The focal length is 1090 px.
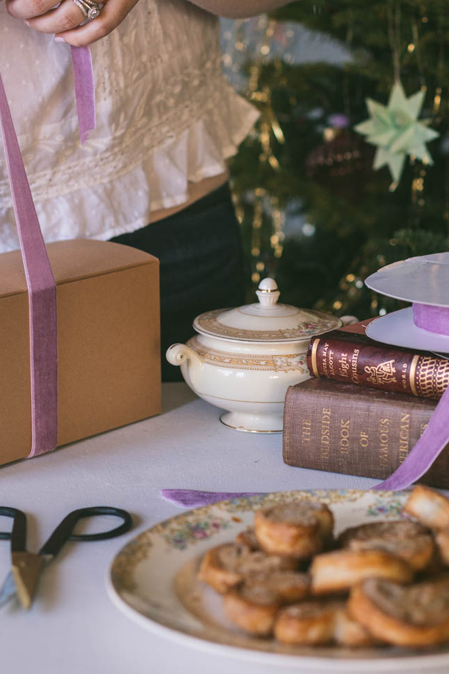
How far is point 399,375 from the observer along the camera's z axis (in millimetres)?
716

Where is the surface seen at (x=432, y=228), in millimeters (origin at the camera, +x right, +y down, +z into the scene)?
(354, -185, 1847)

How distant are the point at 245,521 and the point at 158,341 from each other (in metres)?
0.29

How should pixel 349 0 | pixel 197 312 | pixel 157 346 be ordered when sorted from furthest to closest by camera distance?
pixel 349 0 → pixel 197 312 → pixel 157 346

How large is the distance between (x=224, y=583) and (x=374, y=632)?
0.08m

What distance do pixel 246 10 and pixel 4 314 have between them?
1.40 ft

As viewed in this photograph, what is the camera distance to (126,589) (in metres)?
0.53

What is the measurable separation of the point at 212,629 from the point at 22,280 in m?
0.36

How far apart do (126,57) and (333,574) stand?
23.8 inches

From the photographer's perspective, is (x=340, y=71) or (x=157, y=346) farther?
(x=340, y=71)

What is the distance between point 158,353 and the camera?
88 cm

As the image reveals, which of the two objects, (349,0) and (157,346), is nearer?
(157,346)

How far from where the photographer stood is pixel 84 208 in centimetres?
98

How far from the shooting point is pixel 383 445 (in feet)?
2.35

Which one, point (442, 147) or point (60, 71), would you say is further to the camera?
point (442, 147)

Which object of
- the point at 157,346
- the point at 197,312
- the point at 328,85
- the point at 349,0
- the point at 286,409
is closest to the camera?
the point at 286,409

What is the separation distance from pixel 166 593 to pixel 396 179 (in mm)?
1310

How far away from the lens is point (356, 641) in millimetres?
462

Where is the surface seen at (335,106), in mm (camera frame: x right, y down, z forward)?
(202, -422, 1974)

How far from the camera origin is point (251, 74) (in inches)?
78.2

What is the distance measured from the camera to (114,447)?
810 millimetres

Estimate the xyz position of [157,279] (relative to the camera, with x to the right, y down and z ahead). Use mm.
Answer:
(-52, -45, 859)

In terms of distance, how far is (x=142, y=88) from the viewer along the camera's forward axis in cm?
98
